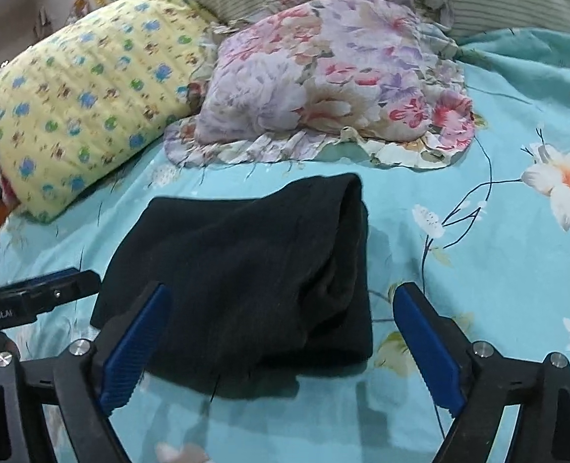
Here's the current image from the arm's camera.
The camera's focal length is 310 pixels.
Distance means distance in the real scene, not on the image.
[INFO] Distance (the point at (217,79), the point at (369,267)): 39.1 centimetres
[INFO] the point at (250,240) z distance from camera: 20.9 centimetres
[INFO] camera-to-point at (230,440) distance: 17.0 centimetres
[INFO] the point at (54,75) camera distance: 39.7 centimetres
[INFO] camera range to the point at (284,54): 36.9 centimetres
